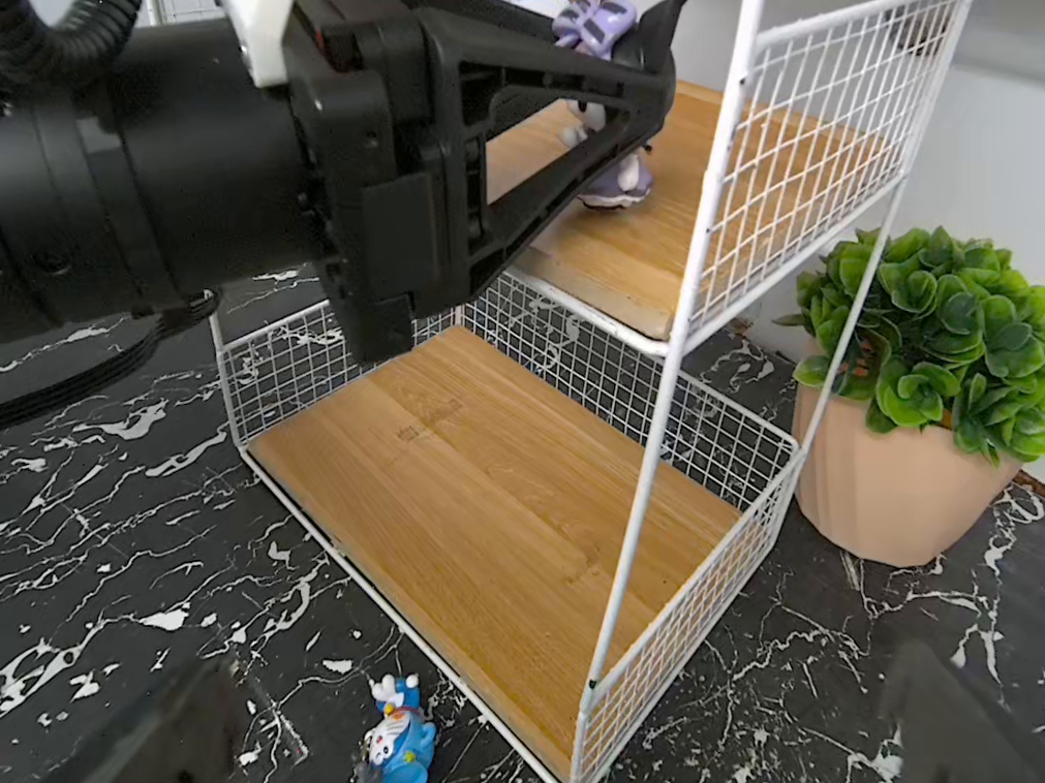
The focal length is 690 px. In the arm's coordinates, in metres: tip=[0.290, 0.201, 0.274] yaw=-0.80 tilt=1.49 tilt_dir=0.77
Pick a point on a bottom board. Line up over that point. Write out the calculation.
Bottom board: pixel (465, 481)
Where the gripper would land: below the image
Error right in the image ≈ -0.051 m
Error up in the image ≈ 0.273 m
Image right, in the arm's axes = (cos(yaw), sin(yaw)) = (cos(-0.80), sin(-0.80)) = (0.697, -0.717)
Image up, in the arm's axes = (-sin(yaw), cos(yaw)) = (0.717, 0.697)
Move = error right · image right + error up · image up = -0.051 · (0.697, -0.717) + 0.273 · (0.717, 0.697) = (0.160, 0.227) m
Goal = tip + move = (0.290, 0.201) + (0.160, 0.227) = (0.450, 0.428) m
Distance to move = √(0.160² + 0.227²) = 0.278 m
Already lined up (within 0.02 m)? 0.278 ≥ 0.02, so no
